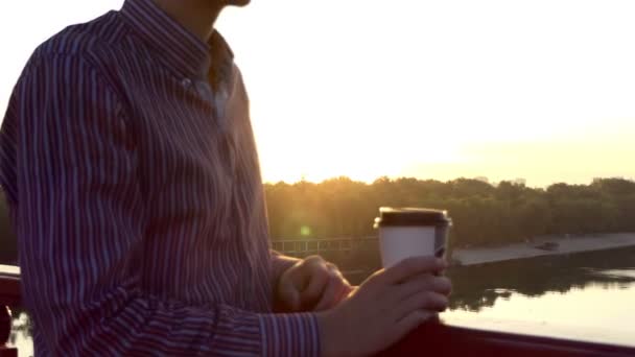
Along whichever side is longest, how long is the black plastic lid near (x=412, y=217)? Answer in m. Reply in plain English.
The physical length of the black plastic lid near (x=412, y=217) comes to roughly 0.1 metres.
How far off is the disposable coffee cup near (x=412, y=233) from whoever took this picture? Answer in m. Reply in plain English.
Relative to the camera, the disposable coffee cup near (x=412, y=233) sits at a depth of 1.3 metres.
